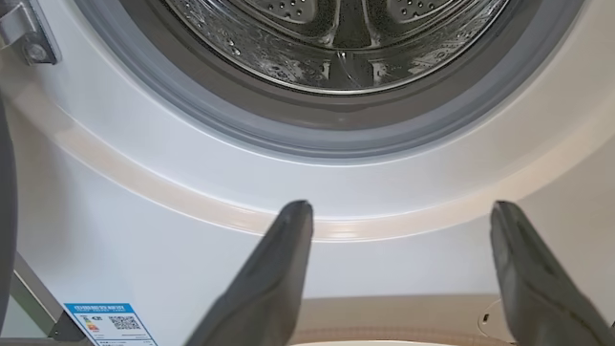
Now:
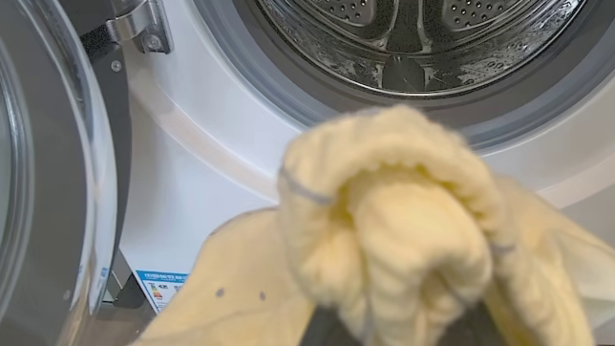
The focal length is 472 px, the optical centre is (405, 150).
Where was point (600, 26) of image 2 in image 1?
[533, 3]
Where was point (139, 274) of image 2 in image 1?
[69, 308]
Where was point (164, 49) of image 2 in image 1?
[50, 59]
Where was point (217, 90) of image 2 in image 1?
[120, 101]
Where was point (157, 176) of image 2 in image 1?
[67, 201]
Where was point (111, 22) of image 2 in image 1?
out of view
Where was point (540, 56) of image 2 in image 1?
[479, 42]
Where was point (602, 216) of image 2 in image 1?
[557, 208]
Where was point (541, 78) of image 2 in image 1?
[478, 65]
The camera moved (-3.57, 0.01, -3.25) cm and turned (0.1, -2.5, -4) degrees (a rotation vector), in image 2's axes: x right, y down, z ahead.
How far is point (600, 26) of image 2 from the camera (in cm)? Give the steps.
Match in image 1: (533, 3)
Lens distortion: small
Corrected for the turn = (533, 3) rotated by (-0.1, 2.5, 4) degrees = (565, 12)
Shift in x = 565 − 600 = -35 px
Pixels from centre = 565 − 405 = 160 px
Depth = (focal length × move right − pixels from centre × move ahead) / shift = (472 × (-3.57) − 160 × (-3.25)) / (-35) = (-1685.04 − (-520)) / (-35) = -1165.04 / (-35) = 33.3 cm
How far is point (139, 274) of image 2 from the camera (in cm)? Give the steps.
Match in image 1: (69, 308)
Lens distortion: too large to triangulate
Estimated depth ≈ 51.3 cm
